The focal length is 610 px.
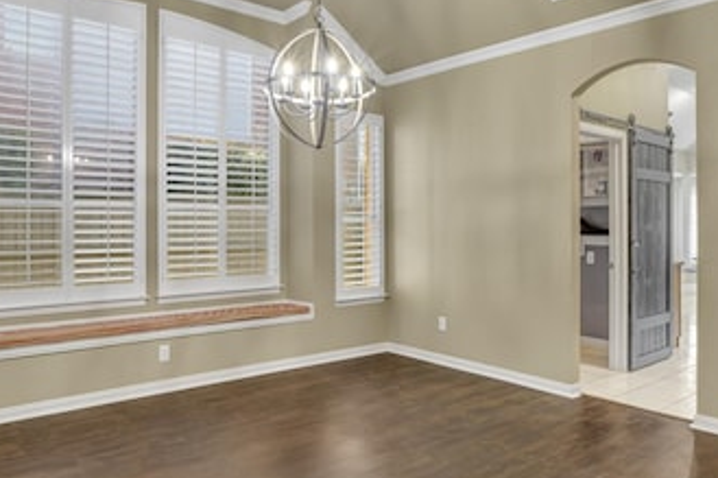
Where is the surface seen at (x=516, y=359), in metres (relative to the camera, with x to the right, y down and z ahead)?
(1.31, 1.01, 5.23)

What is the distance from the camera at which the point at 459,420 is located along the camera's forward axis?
4.26m

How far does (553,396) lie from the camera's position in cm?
487

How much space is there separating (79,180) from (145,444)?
200 centimetres

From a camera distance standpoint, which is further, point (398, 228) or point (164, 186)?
point (398, 228)

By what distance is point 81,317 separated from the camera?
4529 mm

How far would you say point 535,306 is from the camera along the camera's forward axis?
5.07 meters

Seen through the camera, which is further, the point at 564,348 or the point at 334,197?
the point at 334,197

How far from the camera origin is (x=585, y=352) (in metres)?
6.43

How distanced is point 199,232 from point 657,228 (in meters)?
4.40

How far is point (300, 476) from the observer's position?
330 centimetres

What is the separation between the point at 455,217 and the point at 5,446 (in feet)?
13.0

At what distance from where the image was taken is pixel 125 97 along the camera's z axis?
4.64 m

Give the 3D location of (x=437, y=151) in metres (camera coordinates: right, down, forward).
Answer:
(0.73, -0.84, 5.85)

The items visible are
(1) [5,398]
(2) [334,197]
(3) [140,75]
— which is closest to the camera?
(1) [5,398]

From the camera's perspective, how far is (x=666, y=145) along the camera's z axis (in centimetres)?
638

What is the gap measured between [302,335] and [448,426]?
1.91 m

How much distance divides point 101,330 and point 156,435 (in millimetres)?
951

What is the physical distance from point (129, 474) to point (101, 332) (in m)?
1.36

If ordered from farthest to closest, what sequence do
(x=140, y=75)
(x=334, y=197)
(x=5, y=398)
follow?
(x=334, y=197) → (x=140, y=75) → (x=5, y=398)

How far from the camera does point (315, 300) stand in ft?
18.8

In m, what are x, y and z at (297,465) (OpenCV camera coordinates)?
(-0.36, 1.28, 3.44)

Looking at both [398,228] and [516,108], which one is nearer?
[516,108]
